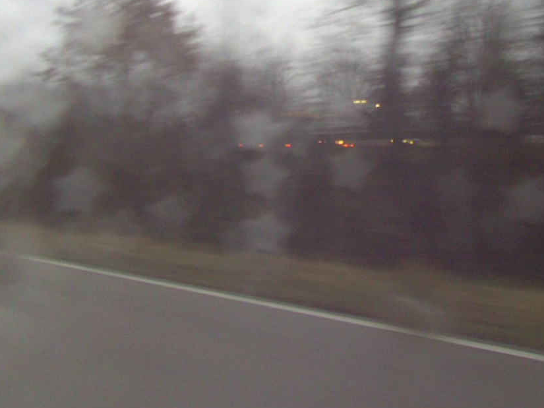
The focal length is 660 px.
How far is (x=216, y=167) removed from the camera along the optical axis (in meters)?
14.9

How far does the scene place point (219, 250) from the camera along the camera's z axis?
1334 centimetres

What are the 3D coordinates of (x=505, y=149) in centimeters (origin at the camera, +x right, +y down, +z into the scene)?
(350, -80, 967)

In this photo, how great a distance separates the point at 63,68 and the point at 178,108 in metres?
5.23

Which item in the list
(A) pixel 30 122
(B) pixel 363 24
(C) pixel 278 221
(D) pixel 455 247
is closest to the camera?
(D) pixel 455 247

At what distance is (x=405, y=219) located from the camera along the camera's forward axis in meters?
11.7

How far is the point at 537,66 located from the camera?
10633 millimetres

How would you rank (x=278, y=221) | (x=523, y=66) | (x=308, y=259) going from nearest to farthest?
(x=523, y=66)
(x=308, y=259)
(x=278, y=221)

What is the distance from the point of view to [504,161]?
10.7 meters

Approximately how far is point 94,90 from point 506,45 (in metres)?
12.7

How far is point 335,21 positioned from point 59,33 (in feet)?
27.7

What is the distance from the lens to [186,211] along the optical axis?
1569 centimetres

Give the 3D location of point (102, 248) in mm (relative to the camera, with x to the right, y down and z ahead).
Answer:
(-2876, 726, 11478)

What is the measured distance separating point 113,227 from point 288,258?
6.46 meters

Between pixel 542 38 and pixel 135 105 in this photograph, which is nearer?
pixel 542 38

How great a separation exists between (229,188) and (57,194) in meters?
6.02

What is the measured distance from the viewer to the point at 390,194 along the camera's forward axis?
1186 centimetres

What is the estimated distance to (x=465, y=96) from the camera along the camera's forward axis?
1076 cm

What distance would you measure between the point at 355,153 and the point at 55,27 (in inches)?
443

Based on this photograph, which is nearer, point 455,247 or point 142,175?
point 455,247

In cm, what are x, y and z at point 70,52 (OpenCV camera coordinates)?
(-588, -434, 1932)

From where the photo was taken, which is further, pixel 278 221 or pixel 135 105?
pixel 135 105

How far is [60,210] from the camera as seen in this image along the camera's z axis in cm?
1882
